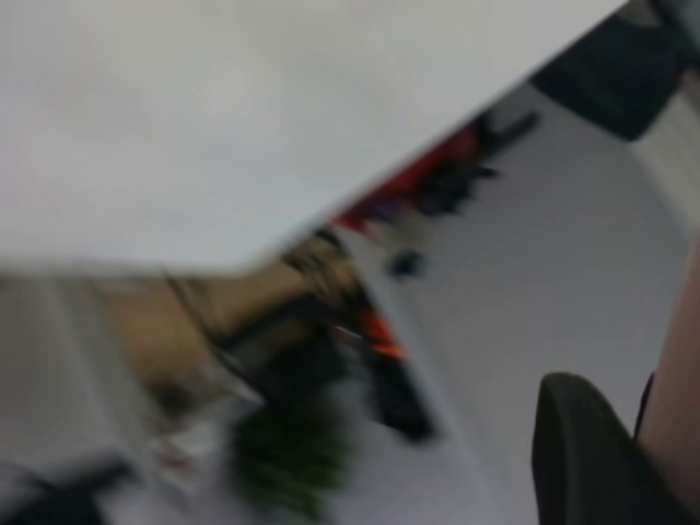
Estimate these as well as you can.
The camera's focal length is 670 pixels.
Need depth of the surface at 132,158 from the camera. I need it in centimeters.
45.4 centimeters

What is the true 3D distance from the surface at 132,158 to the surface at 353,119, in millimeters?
196 millimeters

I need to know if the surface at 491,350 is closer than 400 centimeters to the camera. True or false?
true

